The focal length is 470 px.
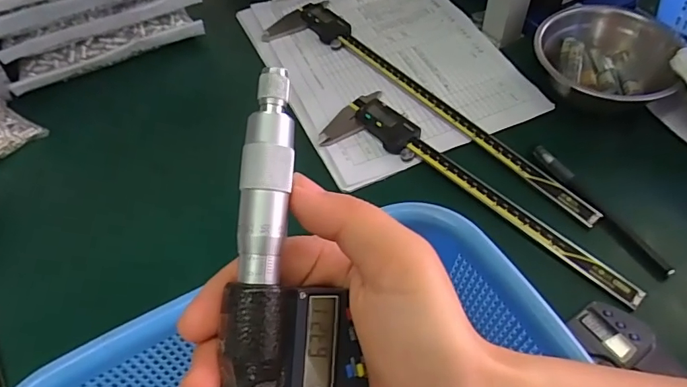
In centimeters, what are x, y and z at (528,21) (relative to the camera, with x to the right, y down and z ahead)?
(18.7, -17.3, 46.1)

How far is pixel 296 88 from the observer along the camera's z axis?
0.47 meters

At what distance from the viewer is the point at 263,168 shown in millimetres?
164

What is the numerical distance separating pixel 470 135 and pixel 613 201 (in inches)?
7.22

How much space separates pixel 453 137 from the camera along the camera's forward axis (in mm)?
415

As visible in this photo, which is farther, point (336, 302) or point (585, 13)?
point (585, 13)

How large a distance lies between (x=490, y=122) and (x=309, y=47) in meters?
0.21

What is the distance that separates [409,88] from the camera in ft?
1.47

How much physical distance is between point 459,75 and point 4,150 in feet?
1.42

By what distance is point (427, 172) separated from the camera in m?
0.40

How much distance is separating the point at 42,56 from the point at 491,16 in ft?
1.47

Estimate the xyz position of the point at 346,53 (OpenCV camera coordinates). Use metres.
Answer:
(0.003, -0.147, 0.487)

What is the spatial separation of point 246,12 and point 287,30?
0.06 m

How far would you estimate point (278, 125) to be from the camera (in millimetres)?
168

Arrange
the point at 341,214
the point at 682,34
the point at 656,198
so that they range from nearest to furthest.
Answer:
the point at 341,214, the point at 682,34, the point at 656,198

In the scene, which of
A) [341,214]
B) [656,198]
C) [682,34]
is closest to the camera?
[341,214]

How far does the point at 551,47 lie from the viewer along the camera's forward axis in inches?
17.18

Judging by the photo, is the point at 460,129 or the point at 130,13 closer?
the point at 460,129

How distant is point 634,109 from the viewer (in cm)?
41.4

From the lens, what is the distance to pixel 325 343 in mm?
167

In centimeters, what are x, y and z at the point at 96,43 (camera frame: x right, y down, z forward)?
(-25.4, -15.4, 48.9)

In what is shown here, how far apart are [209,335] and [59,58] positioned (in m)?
0.44

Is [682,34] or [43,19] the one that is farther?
[43,19]
